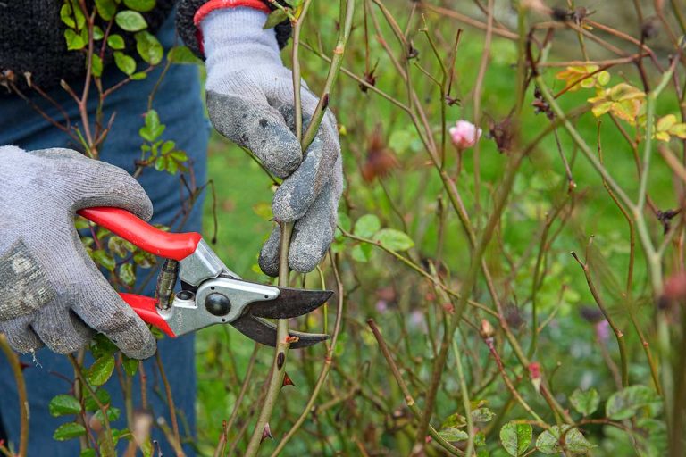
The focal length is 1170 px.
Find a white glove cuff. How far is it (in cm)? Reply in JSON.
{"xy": [237, 43], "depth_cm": 87.4}
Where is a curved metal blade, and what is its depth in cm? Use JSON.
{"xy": [270, 332], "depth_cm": 82.7}
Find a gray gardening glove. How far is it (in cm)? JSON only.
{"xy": [270, 131], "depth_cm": 77.1}
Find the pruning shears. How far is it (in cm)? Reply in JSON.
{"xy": [204, 286], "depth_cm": 81.4}
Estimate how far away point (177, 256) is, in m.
0.80
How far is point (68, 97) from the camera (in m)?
0.98
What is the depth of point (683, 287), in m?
0.57
